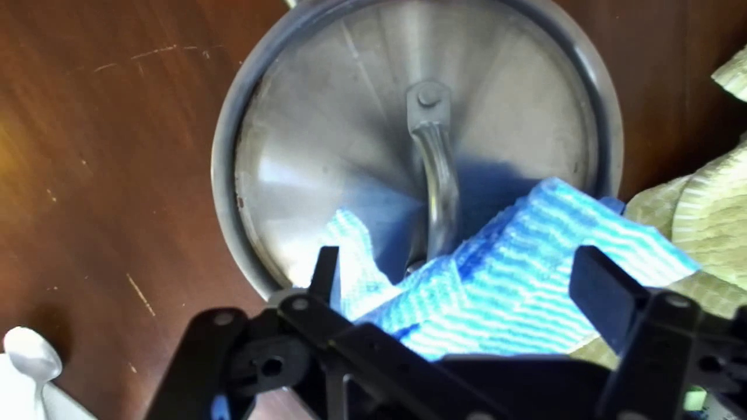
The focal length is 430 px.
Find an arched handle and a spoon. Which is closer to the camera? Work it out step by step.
Arched handle: pixel (439, 175), depth ~ 16.7 cm
Spoon: pixel (34, 357), depth ~ 30.1 cm
Depths: 16.7 < 30.1
Answer: arched handle
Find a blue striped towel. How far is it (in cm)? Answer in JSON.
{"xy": [513, 286], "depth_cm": 16.3}
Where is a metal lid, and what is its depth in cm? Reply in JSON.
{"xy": [327, 111], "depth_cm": 18.5}
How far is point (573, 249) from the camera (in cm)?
16.2
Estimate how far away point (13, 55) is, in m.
0.240
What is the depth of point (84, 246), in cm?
28.3
